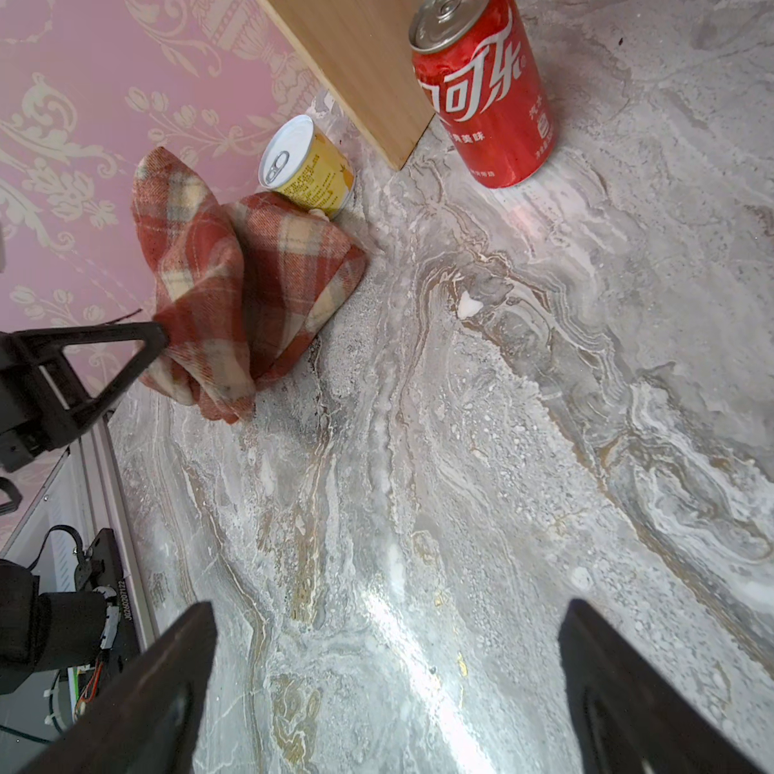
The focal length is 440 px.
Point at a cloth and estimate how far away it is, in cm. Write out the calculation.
Location: (258, 269)
Edge pixels: (164, 393), (265, 192)
Size in the image = √((265 - 164)² + (393 - 192)²) = 225 px
Real size ≈ 19.6 cm
Depth = focal length × real size / size in the image = 440 × 19.6 / 225 = 38.3 cm
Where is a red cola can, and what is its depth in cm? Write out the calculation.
Location: (477, 73)
Edge pixels: (433, 104), (537, 72)
Size in the image = √((537 - 433)² + (104 - 72)²) = 109 px
Real size ≈ 6.7 cm
Depth = focal length × real size / size in the image = 440 × 6.7 / 109 = 27.0 cm
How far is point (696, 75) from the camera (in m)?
0.28
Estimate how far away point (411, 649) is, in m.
0.27
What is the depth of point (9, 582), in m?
0.38
